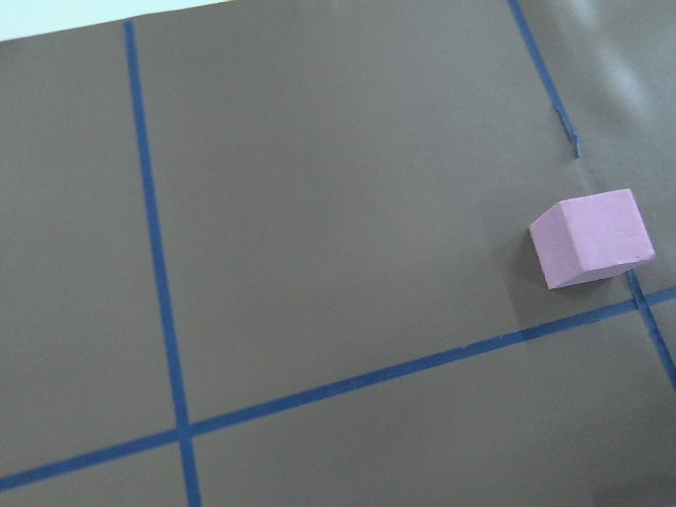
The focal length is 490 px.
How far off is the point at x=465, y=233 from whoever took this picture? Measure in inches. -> 17.5 in
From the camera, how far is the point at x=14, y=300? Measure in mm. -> 410 mm
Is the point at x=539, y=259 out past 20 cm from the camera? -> Yes
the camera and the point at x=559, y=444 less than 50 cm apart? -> Yes
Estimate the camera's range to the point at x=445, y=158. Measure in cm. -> 46.6 cm
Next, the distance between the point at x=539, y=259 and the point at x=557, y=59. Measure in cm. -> 22.2 cm
